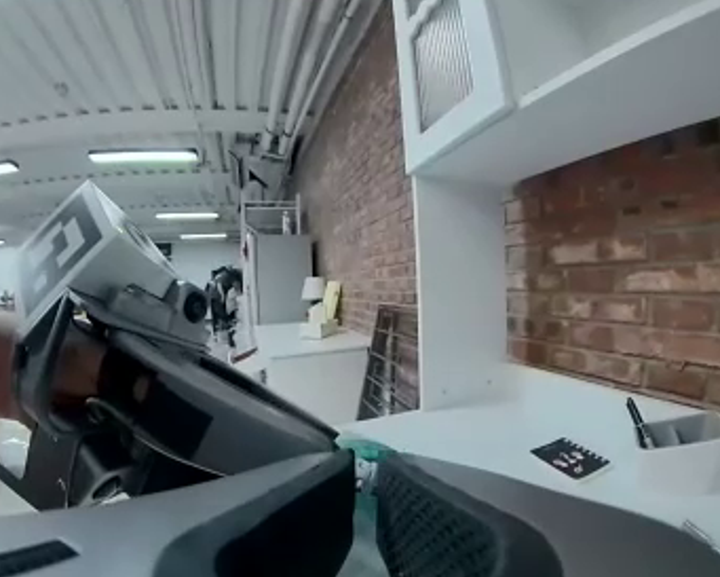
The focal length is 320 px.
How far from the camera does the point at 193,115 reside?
9.563ft

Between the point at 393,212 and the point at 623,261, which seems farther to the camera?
the point at 393,212

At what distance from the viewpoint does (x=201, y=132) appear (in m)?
3.073

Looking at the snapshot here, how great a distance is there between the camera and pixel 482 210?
703mm

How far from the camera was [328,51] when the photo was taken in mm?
1778

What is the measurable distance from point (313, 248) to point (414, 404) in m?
1.983

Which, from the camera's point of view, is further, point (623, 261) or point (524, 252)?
point (524, 252)

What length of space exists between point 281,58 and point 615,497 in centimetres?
262.0

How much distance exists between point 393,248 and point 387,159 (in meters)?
0.429

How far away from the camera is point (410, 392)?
131.3cm

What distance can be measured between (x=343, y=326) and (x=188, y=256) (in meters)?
3.158

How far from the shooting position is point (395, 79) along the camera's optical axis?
1328mm

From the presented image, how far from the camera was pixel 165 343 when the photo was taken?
0.467ft

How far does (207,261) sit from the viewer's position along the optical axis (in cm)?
432.7

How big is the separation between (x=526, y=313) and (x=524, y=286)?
0.229ft

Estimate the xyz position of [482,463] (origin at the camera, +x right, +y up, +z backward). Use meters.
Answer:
(0.185, -0.266, -0.427)

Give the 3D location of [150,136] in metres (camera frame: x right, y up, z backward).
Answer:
(-2.374, 1.740, -3.102)

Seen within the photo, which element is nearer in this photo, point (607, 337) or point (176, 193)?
point (607, 337)

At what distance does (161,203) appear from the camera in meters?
3.966

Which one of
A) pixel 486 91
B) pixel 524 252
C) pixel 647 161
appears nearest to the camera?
pixel 486 91

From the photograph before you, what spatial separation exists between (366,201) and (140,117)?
2825 mm

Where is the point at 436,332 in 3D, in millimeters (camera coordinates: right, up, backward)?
(162, -94, -664)

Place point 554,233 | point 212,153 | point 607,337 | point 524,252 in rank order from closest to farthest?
point 607,337 < point 554,233 < point 524,252 < point 212,153
